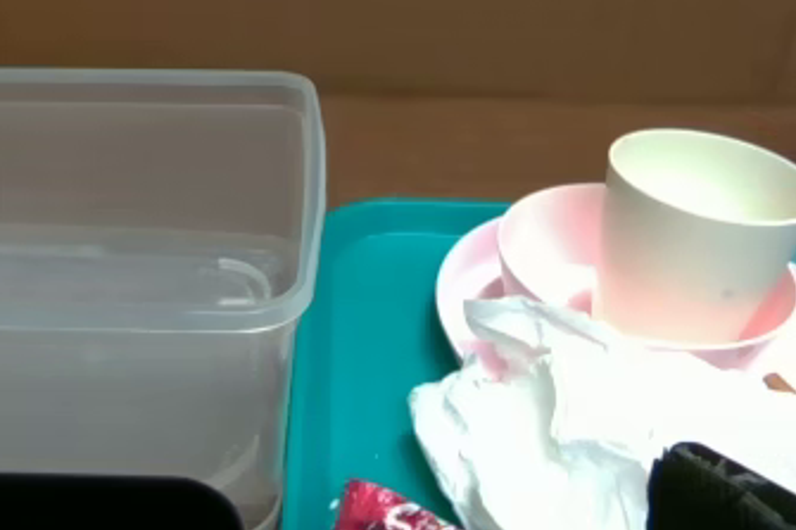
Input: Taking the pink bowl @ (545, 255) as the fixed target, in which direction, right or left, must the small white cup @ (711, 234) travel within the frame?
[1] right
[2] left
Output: 2
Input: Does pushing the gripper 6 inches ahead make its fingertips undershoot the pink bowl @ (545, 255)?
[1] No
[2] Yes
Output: 2
